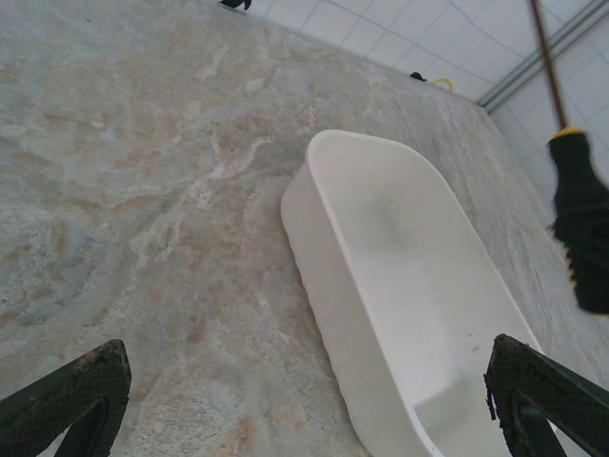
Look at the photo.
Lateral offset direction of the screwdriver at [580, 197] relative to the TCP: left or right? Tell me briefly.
Aligning the TCP with the screwdriver at [580, 197] requires a shift to the right.
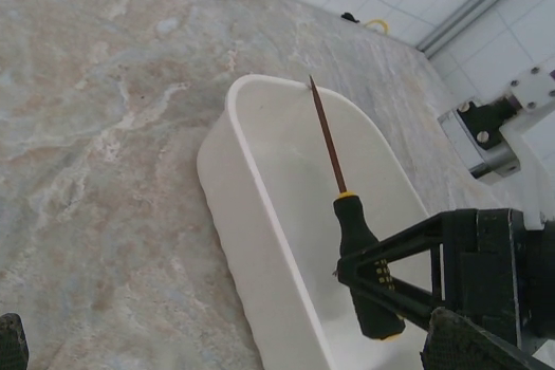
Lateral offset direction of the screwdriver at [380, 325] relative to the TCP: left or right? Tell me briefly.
Aligning the TCP with the screwdriver at [380, 325] requires a shift to the right.
